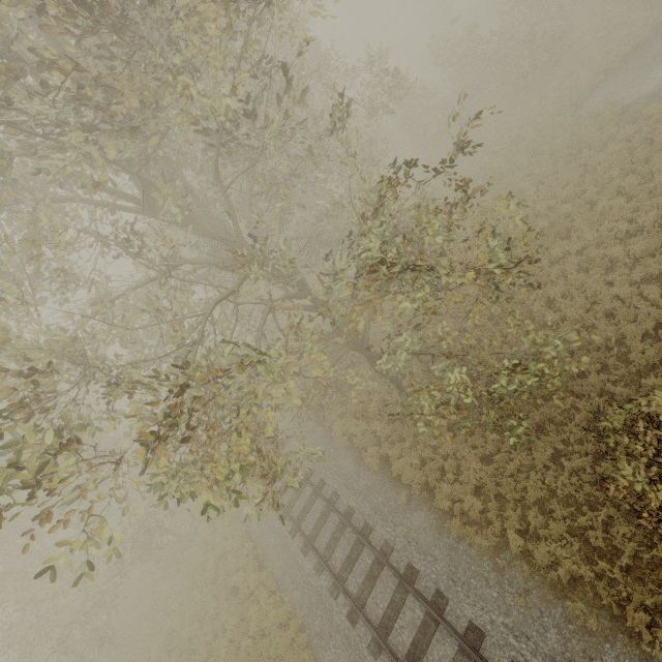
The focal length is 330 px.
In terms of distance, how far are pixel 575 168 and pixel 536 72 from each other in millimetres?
13291

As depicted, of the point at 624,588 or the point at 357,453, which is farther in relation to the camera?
the point at 357,453

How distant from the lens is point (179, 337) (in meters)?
8.08

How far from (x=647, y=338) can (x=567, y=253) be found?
4.87 meters

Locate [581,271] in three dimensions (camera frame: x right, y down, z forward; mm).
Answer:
(9230, -2189, 12180)

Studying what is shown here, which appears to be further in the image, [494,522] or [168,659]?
[168,659]

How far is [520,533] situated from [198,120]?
12.8 meters

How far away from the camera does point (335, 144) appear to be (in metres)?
16.7

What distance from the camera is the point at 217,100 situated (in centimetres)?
541

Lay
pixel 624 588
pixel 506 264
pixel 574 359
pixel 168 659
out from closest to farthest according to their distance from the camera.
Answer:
1. pixel 506 264
2. pixel 624 588
3. pixel 574 359
4. pixel 168 659

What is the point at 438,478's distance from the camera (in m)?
11.5

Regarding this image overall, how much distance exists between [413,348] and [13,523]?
71.9 feet

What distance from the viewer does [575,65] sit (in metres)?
20.3

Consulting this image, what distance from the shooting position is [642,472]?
597 centimetres

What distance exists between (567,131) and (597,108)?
2.19 meters

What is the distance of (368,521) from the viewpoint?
11.6 meters

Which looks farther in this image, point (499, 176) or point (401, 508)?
point (499, 176)

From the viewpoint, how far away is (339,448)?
14.9m

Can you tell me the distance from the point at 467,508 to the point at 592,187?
13620mm

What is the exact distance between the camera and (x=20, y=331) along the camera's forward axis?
6387mm

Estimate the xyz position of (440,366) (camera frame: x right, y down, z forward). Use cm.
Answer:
(336, 110, 1019)

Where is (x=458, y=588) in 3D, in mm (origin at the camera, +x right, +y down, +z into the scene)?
(3404, 6850, 8820)

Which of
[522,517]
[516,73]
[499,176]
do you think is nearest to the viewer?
[522,517]
